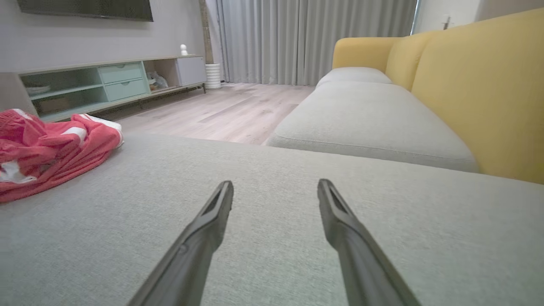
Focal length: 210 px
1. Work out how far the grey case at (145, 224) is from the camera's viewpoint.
No grey case in view.
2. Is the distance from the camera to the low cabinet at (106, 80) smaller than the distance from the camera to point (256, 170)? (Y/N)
N.
